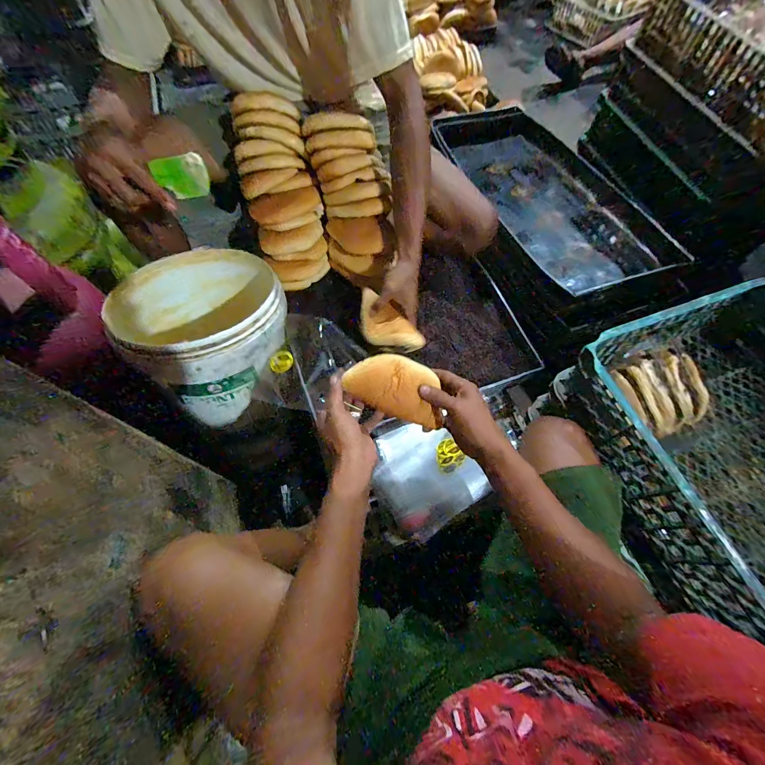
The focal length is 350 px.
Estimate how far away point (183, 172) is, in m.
0.47
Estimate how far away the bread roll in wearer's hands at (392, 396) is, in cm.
49.2
